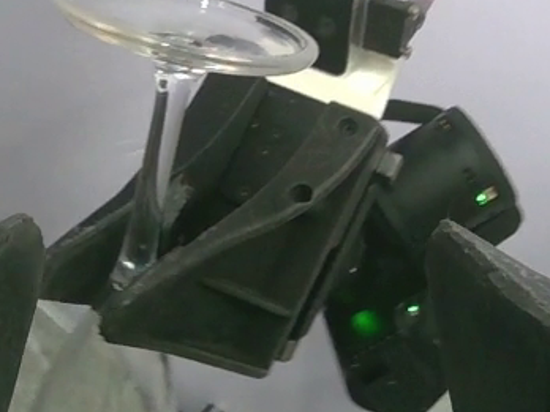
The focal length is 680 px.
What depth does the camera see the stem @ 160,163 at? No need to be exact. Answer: About 21 centimeters
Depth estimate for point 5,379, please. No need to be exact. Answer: About 13 centimeters
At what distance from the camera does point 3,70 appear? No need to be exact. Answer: About 73 centimeters
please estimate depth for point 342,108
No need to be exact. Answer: About 25 centimeters
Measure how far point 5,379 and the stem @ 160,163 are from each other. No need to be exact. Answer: About 9 centimeters
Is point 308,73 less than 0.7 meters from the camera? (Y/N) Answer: Y
